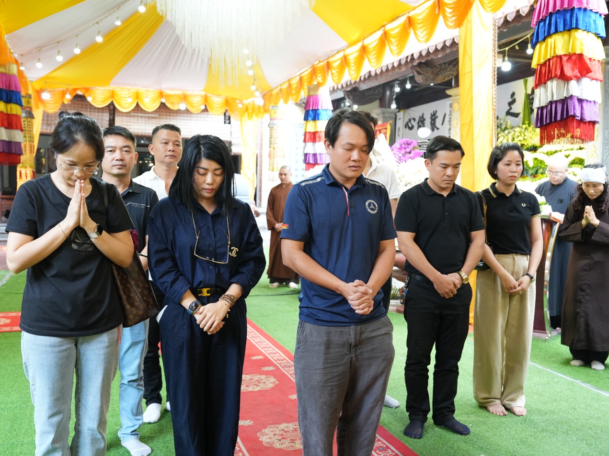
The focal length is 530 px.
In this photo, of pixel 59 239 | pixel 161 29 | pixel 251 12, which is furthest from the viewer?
pixel 161 29

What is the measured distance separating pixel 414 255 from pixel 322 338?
0.98 metres

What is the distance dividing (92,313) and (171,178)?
125 cm

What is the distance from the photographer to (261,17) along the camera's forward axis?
20.5 feet

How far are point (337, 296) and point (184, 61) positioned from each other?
28.7ft

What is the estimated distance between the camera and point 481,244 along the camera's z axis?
8.92 feet

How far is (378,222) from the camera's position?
6.23 feet

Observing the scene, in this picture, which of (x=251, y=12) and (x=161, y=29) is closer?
(x=251, y=12)

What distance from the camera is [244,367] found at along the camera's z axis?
3.69 metres

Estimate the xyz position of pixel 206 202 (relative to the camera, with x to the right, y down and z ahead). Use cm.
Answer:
(-37, -10, 200)

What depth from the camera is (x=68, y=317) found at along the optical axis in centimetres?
173

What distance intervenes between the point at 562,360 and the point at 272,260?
375 centimetres

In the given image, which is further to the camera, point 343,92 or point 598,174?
point 343,92

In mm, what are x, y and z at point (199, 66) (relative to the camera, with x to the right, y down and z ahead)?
(-1956, -3014, 9982)

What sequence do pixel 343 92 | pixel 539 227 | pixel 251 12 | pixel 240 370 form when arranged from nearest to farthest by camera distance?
pixel 240 370
pixel 539 227
pixel 251 12
pixel 343 92

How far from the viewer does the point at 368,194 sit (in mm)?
1910

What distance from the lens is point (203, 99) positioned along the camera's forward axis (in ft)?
38.8

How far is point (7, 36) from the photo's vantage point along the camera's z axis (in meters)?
7.17

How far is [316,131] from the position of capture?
8.81 m

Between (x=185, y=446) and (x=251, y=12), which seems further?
(x=251, y=12)

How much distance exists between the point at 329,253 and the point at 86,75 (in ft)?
32.0

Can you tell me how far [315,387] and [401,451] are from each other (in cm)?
98

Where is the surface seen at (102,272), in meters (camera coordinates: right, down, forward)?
(-0.68, 0.15, 1.82)
